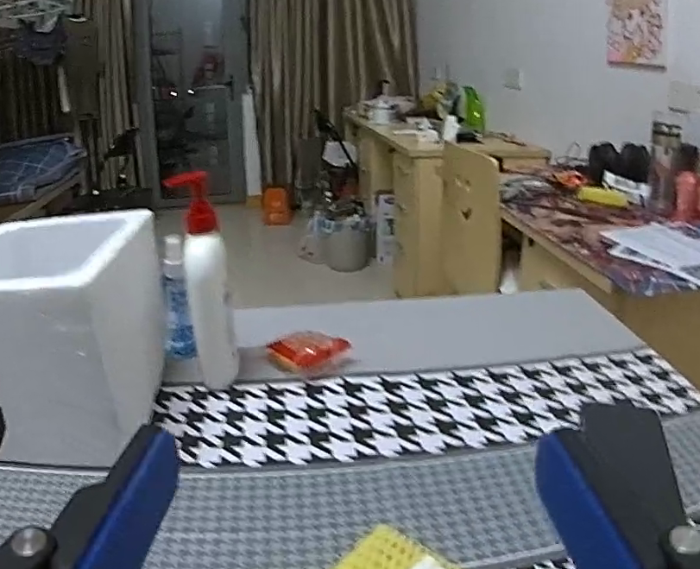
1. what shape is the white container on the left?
it's a boxy, open-topped container with straight sides that taper a bit.
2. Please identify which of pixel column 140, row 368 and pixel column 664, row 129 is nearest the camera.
pixel column 140, row 368
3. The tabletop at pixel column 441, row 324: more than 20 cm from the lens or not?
yes
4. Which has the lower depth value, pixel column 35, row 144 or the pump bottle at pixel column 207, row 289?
the pump bottle at pixel column 207, row 289
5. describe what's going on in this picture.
a gripper with blue-padded fingers is reaching over a table with a patterned cloth, where some bottles, a white container and a small red packet sit. behind it is a lived-in room with cluttered wooden desks along the right wall, a bed on the left, and curtains and a glass door at the back.
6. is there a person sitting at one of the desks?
no, nobody's there
